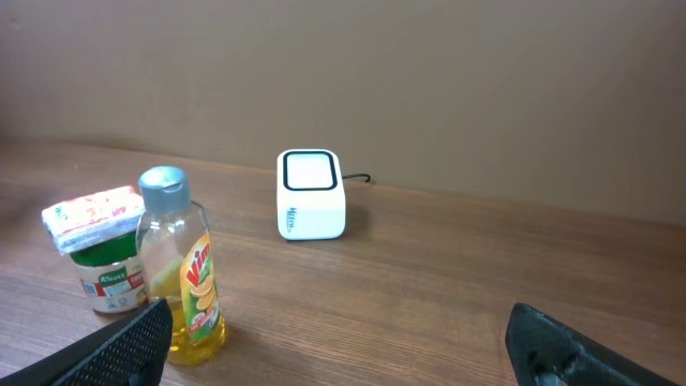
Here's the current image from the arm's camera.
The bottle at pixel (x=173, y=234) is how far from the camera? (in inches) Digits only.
9.6
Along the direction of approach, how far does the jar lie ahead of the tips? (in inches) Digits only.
7.0
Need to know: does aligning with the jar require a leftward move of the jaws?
Yep.
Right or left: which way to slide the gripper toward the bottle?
left
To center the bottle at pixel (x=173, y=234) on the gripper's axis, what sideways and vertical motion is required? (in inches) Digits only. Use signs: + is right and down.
(-4.6, 2.2)
